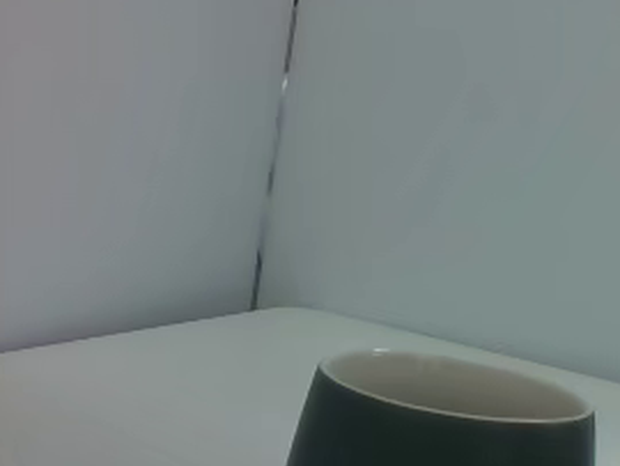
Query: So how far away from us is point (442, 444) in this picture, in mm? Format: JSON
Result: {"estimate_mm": 362}
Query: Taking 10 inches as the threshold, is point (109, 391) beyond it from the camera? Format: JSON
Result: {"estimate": true}
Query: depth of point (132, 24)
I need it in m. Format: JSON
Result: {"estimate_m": 0.761}
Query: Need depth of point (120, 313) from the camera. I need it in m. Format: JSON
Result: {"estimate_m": 0.808}
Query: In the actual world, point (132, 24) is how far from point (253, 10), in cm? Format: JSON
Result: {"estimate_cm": 12.9}
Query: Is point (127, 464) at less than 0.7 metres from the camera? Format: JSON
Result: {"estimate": true}
